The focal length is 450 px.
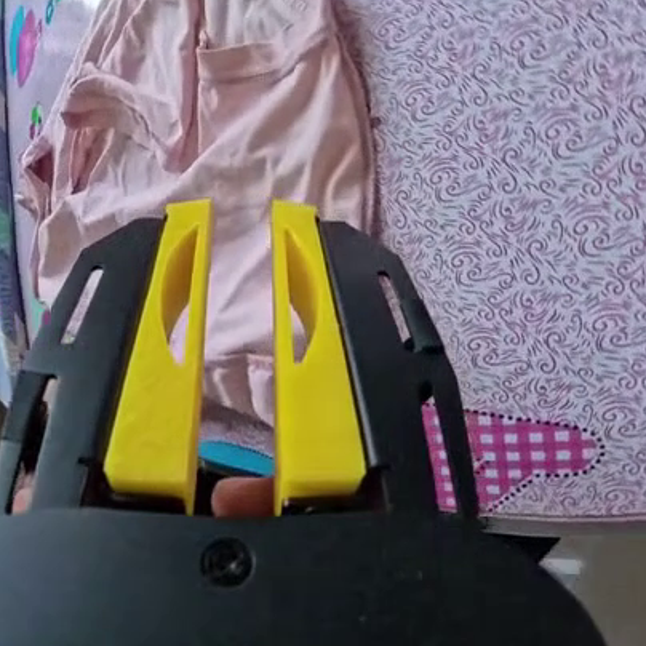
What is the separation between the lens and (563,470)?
197 millimetres

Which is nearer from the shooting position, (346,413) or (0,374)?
(346,413)

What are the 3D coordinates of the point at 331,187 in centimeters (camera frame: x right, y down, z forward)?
(0.6, -7.0, 23.2)

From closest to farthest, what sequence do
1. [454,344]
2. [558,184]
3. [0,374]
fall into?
[558,184], [454,344], [0,374]

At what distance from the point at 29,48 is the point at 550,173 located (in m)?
0.815

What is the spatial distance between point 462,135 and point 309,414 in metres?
0.163

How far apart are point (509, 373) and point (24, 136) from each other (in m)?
0.820

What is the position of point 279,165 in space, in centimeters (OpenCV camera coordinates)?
(-2.4, -9.1, 25.2)

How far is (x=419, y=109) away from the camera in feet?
0.648

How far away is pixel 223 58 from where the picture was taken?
248 millimetres

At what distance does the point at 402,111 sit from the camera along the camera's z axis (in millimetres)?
203

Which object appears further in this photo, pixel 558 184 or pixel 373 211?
pixel 373 211

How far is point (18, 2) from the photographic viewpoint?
592 millimetres

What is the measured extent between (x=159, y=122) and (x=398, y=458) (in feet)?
1.082

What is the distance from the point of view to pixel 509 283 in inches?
7.74

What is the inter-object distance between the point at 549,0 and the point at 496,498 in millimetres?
227

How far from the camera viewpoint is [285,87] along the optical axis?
233mm

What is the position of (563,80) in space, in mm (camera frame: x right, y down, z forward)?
(104, -90, 156)

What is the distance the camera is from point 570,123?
0.162m

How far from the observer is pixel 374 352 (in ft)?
0.276

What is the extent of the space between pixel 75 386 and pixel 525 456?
0.663 ft

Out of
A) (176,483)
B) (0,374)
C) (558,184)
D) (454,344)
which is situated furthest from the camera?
(0,374)

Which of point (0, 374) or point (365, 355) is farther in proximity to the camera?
point (0, 374)
